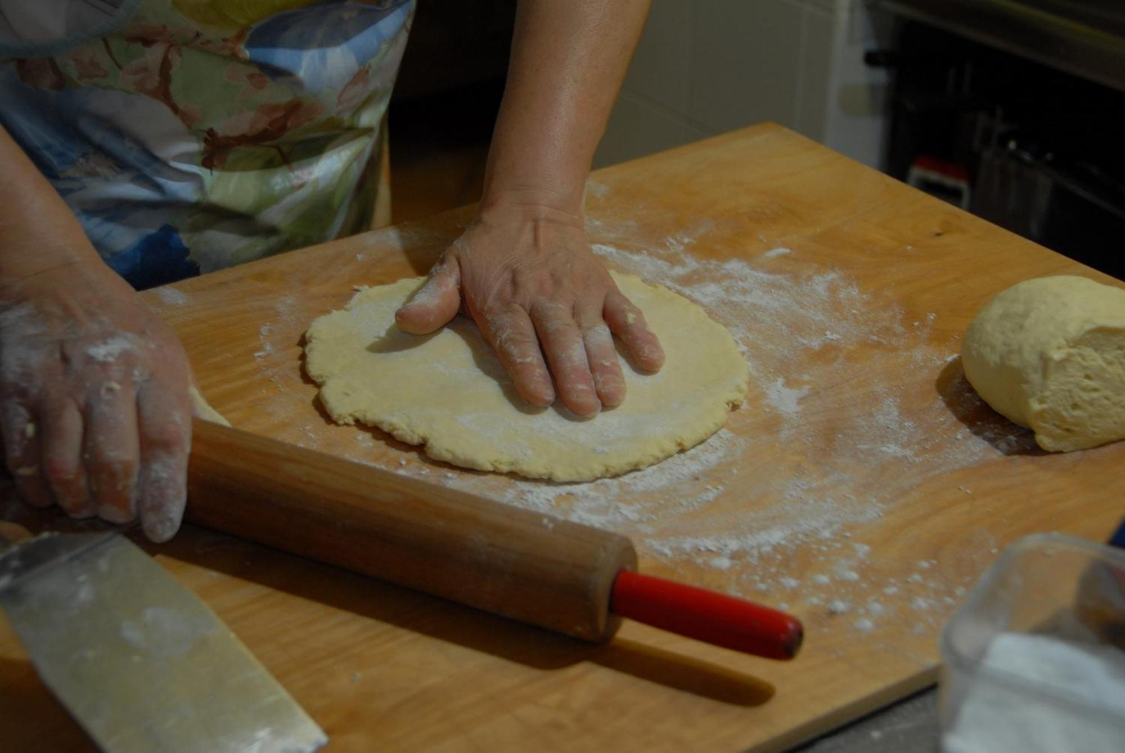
Pick the farther one: point (x=656, y=359) or the red rolling pin handle @ (x=706, y=615).
(A) the red rolling pin handle @ (x=706, y=615) (B) point (x=656, y=359)
-> B
Which is closest to the camera between the raw dough @ (x=490, y=406) and the wooden rolling pin @ (x=455, y=545)?
(A) the wooden rolling pin (B) the raw dough
-> A
Which one is more distant from the lens: point (x=86, y=443) or point (x=822, y=364)?
(A) point (x=86, y=443) (B) point (x=822, y=364)
-> B
What's the range from the camera to point (x=362, y=605)?
(A) 61 centimeters (B) 90 centimeters
-> B
